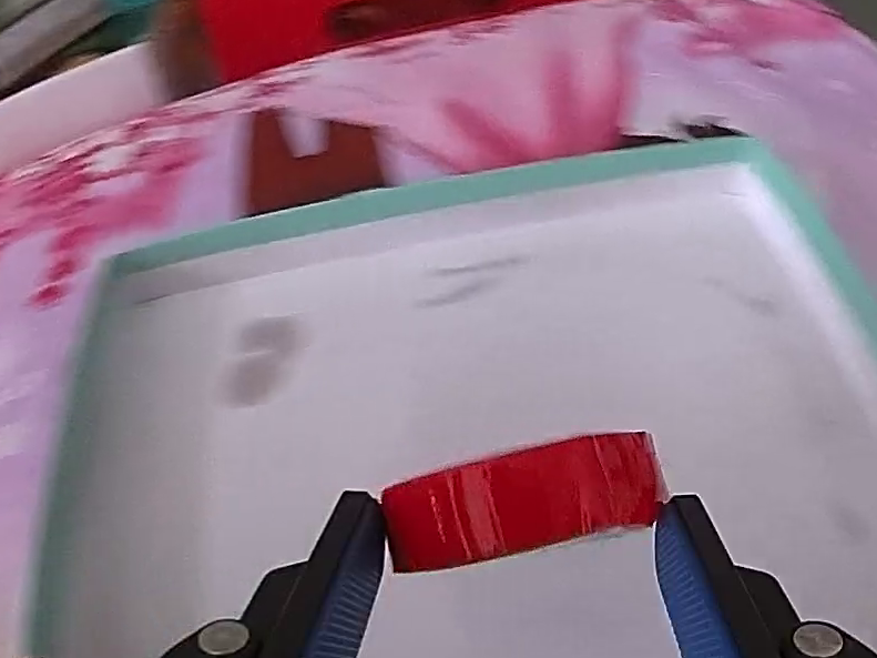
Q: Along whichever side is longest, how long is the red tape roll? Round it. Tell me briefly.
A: Roughly 0.05 m at its longest.
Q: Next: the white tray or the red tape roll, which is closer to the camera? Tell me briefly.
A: That's the red tape roll.
